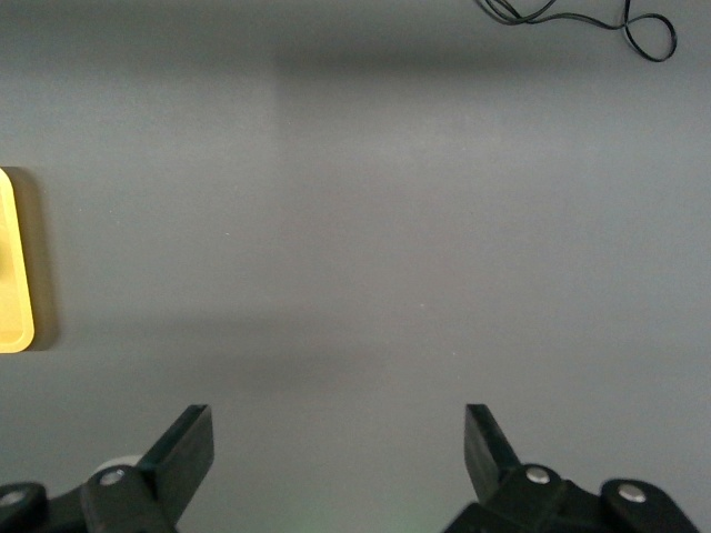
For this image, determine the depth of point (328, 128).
22.7 in
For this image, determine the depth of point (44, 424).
25.9 in
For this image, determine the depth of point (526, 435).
25.8 in
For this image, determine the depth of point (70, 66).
22.2 in
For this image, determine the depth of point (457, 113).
22.5 in
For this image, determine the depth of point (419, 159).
22.9 in
